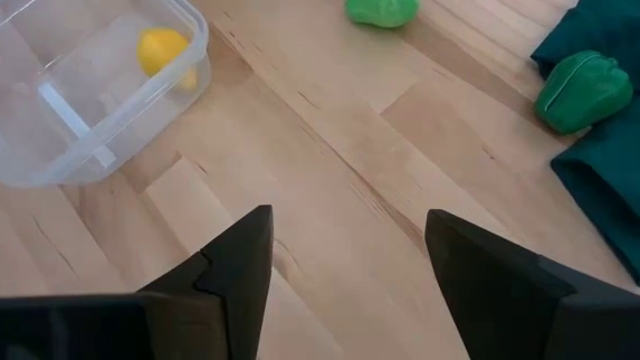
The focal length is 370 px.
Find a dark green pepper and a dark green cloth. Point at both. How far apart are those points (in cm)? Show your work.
Dark green pepper: pixel (586, 92), depth: about 24.4 cm
Dark green cloth: pixel (613, 169), depth: about 23.3 cm
Gap across the image: about 5.3 cm
Depth gap = 24.4 - 23.3 = 1.1 cm
Total distance = sqrt(gap across the image^2 + depth gap^2) = sqrt(5.3^2 + 1.1^2) = 5.4 cm
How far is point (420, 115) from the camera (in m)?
0.290
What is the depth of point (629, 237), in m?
0.237
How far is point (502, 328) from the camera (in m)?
0.074
